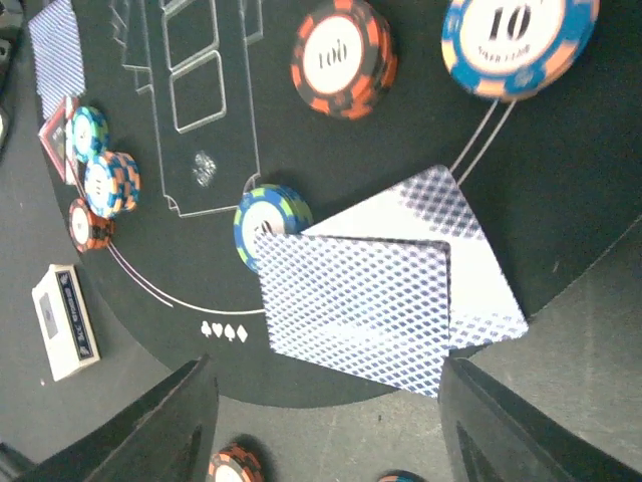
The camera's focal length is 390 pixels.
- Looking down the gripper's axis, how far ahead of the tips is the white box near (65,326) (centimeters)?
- 19.1 cm
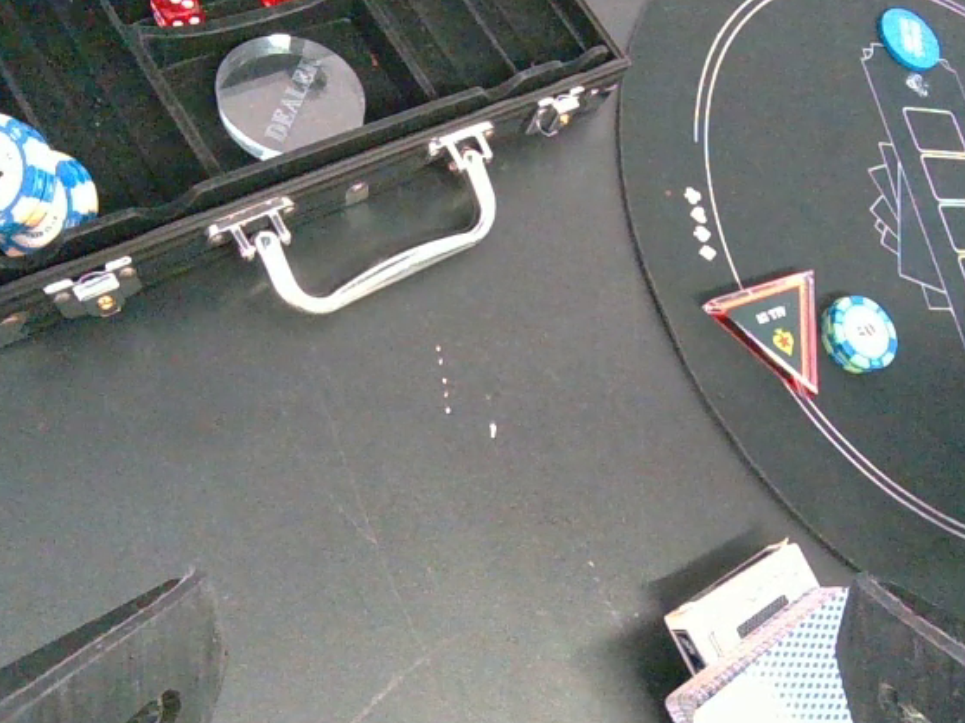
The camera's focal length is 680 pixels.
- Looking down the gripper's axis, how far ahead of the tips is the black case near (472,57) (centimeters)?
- 28.5 cm
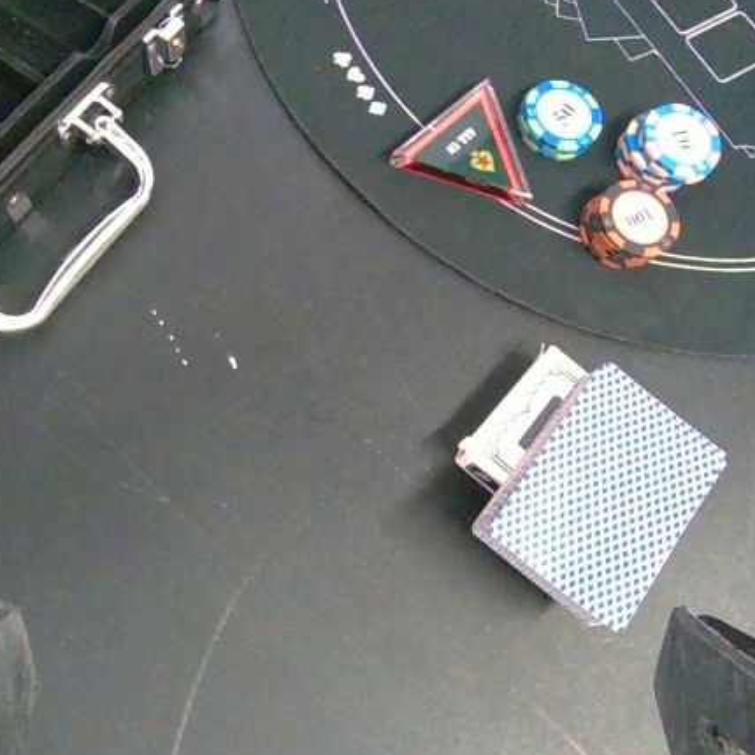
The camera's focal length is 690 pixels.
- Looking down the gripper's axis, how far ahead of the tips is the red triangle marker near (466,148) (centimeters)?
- 28.7 cm
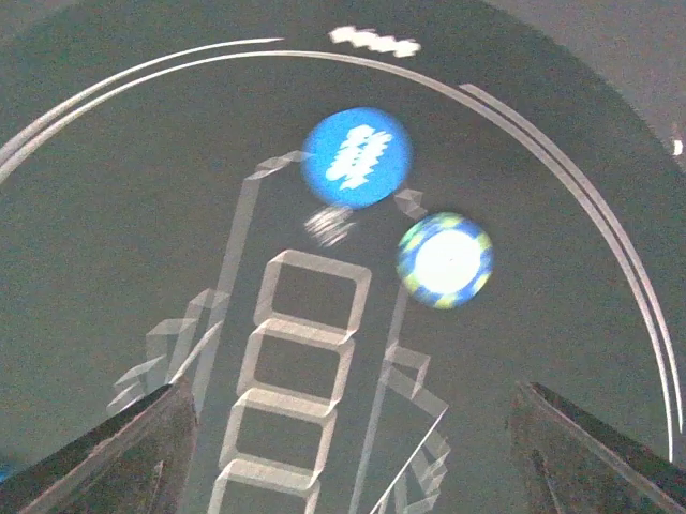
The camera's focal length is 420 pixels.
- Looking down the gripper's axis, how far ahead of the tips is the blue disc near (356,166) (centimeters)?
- 13.8 cm
